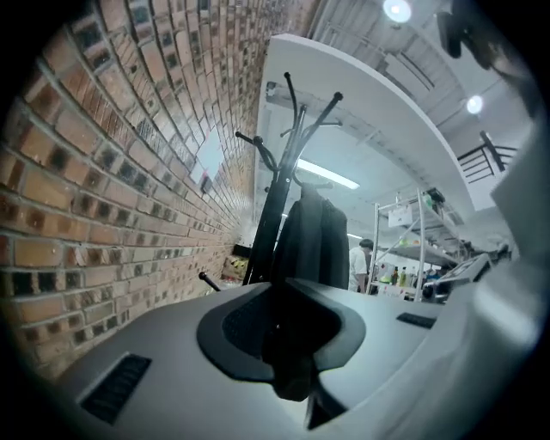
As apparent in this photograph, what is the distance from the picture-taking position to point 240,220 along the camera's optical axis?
2410 millimetres

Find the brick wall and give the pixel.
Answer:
(112, 172)

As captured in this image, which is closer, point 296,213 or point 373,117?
point 296,213

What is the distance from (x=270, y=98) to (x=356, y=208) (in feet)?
11.908

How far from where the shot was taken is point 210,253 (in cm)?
119.6

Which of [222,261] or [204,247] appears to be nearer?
[204,247]

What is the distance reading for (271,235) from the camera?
28.7cm

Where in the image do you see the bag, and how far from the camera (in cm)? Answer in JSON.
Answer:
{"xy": [314, 241], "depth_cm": 17.6}

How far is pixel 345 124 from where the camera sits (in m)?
1.335

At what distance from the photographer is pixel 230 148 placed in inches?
34.57

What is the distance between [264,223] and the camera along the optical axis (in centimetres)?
30.0

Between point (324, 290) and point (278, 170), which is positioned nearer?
point (324, 290)

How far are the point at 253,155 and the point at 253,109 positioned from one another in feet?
2.655

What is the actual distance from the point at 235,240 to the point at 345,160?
2551mm

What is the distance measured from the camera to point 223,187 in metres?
1.028

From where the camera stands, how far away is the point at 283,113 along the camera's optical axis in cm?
140.6

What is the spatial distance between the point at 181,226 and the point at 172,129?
1.486 ft

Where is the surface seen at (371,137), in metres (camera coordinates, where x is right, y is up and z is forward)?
(1.318, 1.129, 1.368)

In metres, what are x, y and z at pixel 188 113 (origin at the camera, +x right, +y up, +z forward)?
(-0.324, 0.390, 0.346)
